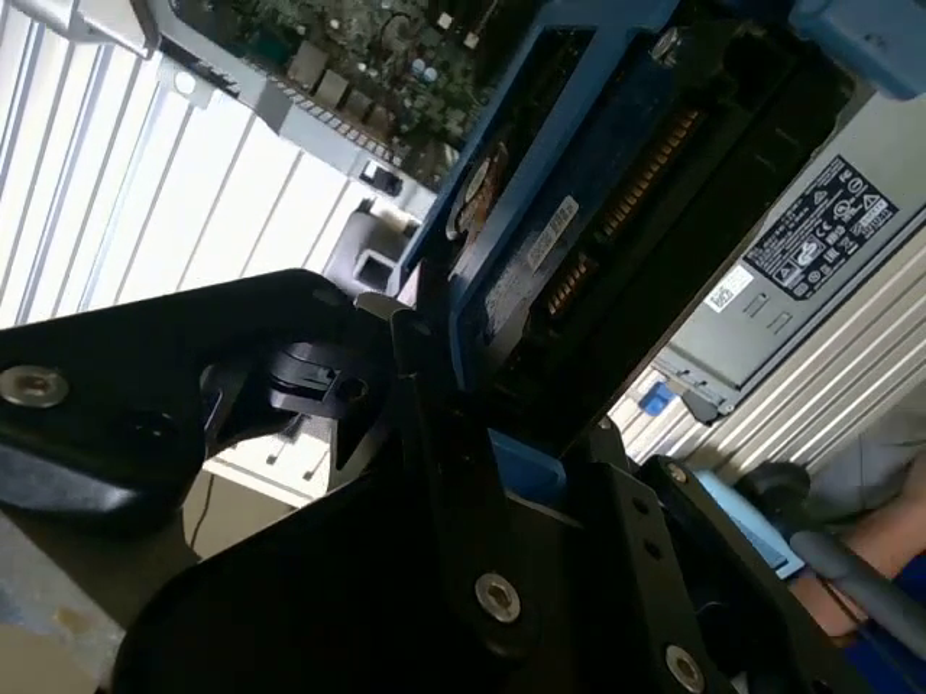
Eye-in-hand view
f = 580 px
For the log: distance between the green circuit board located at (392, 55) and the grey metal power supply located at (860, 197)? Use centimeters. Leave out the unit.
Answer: 29.2
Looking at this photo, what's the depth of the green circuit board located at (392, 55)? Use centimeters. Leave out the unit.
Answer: 38.3
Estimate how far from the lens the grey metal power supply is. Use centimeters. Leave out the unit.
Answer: 29.1
